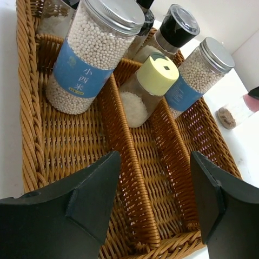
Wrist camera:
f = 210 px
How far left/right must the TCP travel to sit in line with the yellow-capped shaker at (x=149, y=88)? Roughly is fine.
0.01 m to the left, approximately.
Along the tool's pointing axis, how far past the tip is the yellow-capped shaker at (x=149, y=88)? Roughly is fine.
Still 0.13 m.
